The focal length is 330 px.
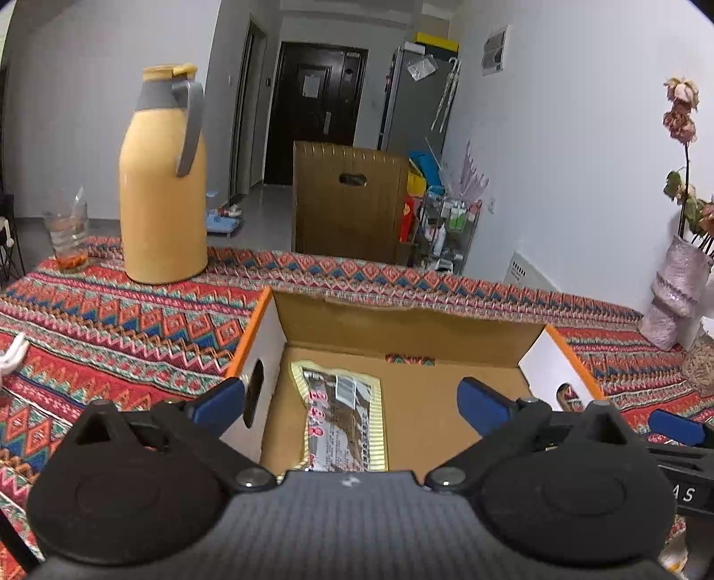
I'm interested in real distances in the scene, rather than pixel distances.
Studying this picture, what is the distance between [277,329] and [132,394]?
163 mm

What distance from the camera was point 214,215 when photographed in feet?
8.551

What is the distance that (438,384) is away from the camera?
0.344m

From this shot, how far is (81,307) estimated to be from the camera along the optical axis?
342 mm

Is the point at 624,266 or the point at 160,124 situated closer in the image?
the point at 160,124

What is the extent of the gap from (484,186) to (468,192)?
25.3cm

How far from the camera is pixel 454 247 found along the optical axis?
2.036m

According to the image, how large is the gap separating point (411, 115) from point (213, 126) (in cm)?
171.8

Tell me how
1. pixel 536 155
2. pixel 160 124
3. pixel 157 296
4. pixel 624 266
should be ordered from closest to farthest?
pixel 160 124 < pixel 157 296 < pixel 624 266 < pixel 536 155

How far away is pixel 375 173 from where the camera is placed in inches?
41.81

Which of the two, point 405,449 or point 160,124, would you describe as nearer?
point 405,449

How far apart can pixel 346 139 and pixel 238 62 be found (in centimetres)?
209.6

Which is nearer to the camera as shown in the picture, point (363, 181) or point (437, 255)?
point (363, 181)

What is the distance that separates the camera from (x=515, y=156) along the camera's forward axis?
1491 mm

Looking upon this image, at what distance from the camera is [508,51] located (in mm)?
1463

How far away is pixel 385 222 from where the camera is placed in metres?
1.118

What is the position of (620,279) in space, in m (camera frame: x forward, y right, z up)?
(0.789, 0.833, 0.058)

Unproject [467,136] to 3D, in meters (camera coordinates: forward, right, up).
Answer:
(2.169, 0.853, 1.197)

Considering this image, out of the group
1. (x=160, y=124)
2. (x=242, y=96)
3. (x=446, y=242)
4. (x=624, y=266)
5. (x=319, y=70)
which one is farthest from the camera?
(x=319, y=70)

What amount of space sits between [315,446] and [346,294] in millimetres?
294

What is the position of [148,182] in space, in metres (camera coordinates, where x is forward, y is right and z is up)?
(0.360, -0.267, 0.151)

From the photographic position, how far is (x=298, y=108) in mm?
4052

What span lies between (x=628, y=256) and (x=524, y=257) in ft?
2.106
